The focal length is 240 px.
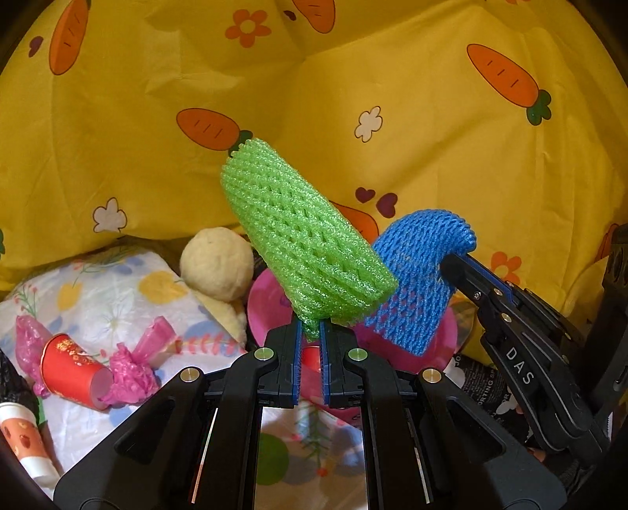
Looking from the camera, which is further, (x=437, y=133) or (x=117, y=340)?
(x=437, y=133)

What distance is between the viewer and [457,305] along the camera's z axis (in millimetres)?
364

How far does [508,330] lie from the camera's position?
0.244ft

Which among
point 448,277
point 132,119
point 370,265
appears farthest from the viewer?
point 132,119

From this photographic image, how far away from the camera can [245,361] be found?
0.239ft

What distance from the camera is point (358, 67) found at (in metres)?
0.342

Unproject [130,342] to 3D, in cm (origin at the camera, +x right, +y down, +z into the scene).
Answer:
(-22.6, 11.6, 21.9)

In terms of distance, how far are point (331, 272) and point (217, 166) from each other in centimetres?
45.0

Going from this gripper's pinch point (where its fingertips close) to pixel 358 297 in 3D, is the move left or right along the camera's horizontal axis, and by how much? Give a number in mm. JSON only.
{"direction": "right", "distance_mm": 19}

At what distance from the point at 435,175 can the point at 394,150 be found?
82mm

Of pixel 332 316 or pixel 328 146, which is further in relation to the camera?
pixel 328 146

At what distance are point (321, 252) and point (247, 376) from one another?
5.2cm

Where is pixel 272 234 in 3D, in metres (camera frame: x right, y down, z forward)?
(-0.017, -0.007, 0.103)

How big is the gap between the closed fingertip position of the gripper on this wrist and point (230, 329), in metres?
0.305

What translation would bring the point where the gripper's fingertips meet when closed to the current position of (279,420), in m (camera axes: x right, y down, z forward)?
(-0.031, 0.135, 0.062)

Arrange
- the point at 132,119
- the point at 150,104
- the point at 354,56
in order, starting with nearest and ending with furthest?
the point at 132,119 < the point at 150,104 < the point at 354,56

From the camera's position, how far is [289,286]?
100 mm

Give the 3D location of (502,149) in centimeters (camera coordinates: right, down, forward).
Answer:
(29.7, -15.6, 25.6)

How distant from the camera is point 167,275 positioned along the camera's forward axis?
334 mm

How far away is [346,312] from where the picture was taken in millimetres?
95

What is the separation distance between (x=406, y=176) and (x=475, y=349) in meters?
0.337

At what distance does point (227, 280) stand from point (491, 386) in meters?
0.518

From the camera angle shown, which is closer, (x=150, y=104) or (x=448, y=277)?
(x=448, y=277)

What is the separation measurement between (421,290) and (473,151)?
297 mm

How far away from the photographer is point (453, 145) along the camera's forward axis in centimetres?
30.7

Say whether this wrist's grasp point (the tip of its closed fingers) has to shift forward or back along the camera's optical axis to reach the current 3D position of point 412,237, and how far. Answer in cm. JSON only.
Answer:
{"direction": "forward", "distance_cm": 3.0}

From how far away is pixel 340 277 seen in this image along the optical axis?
0.299 ft
